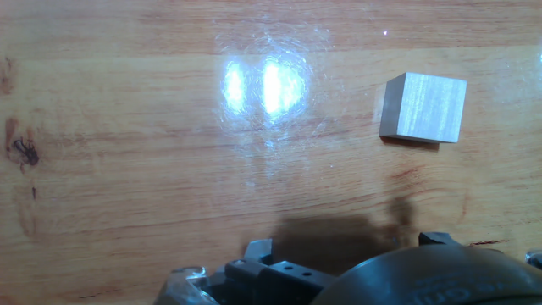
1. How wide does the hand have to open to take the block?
8 cm
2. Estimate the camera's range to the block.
37 cm
